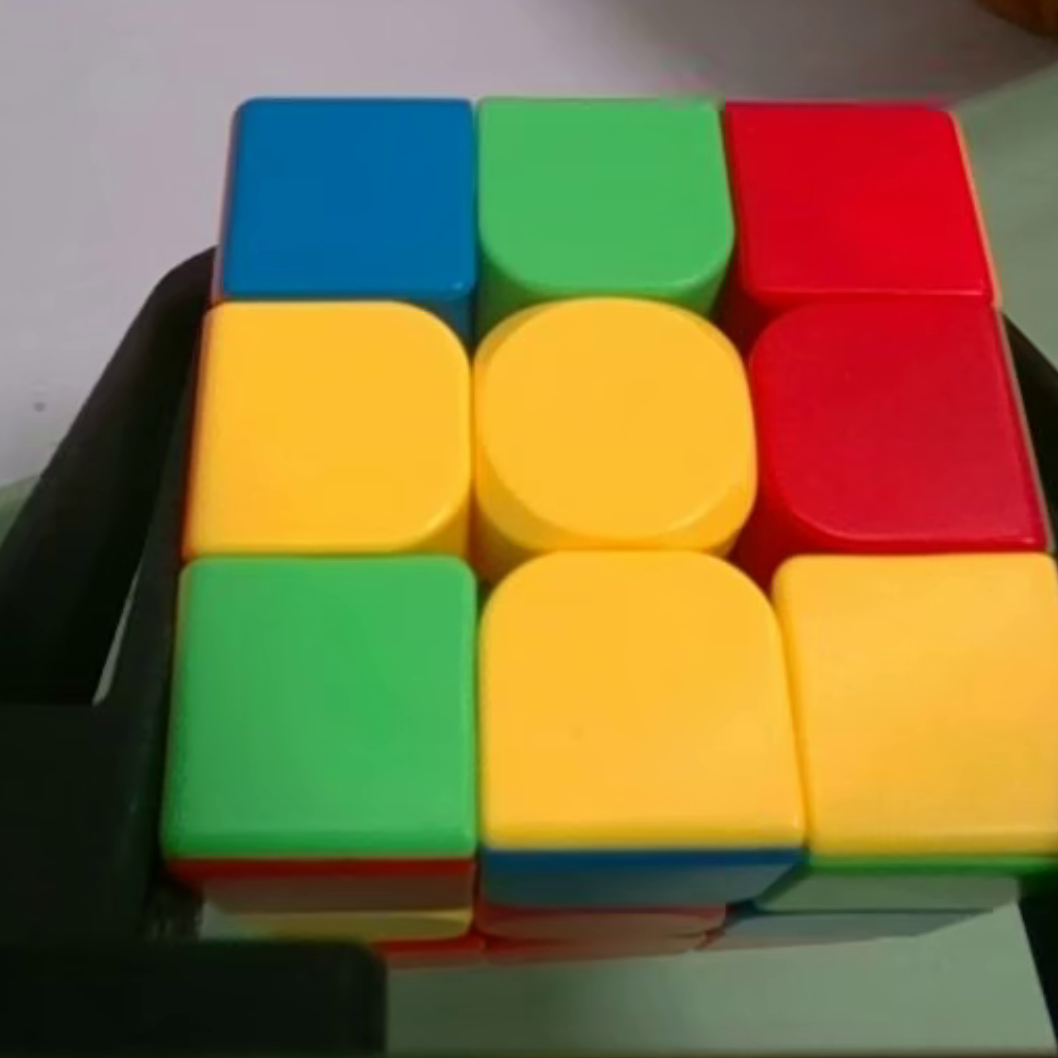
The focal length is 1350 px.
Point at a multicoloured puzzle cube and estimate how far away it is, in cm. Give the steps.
Pixel: (630, 697)
Edge pixels: (185, 532), (1046, 532)
Apparent span = 1046 − 185 = 861 px
Actual span ≈ 5.8 cm
Distance from the camera = focal length × actual span ÷ apparent span = 1350 × 5.8 ÷ 861 = 9.1 cm
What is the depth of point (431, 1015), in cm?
14.7
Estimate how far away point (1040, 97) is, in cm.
21.3
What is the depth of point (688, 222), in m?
0.10
